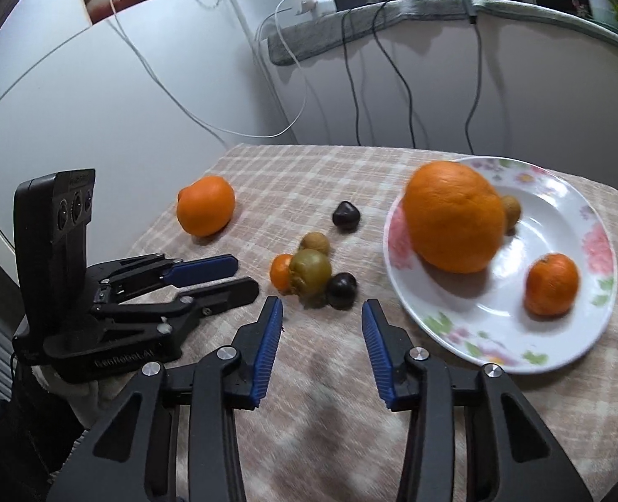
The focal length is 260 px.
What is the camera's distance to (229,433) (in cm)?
4.8

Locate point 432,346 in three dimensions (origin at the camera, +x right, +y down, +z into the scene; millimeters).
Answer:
(75, 60, 137)

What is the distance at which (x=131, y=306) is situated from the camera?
0.117 meters

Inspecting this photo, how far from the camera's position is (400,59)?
0.325 metres

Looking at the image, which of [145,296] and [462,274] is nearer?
[462,274]

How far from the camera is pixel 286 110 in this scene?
0.562 m

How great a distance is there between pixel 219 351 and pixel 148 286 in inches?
5.01

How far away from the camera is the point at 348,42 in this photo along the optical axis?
34.2cm

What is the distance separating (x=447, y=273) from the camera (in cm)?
15.3

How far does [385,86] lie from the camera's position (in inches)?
15.20

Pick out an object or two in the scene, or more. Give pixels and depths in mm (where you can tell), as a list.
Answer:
- green-brown fruit (310, 268): 173 mm
- mandarin (552, 284)
- floral plate (567, 344)
- small brown fruit (512, 210): 143 mm
- dark fruit (342, 285): 169 mm

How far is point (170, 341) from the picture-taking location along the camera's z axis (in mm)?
103

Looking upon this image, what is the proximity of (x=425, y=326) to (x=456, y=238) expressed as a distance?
4.8cm

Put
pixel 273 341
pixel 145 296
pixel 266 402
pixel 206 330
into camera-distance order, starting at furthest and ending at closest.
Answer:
pixel 145 296 → pixel 206 330 → pixel 266 402 → pixel 273 341

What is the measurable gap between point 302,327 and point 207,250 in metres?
0.165

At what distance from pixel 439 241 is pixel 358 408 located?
4.12 inches

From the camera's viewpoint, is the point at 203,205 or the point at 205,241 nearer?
the point at 203,205

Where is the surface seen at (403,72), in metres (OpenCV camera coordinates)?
(0.162, -0.310, 0.344)
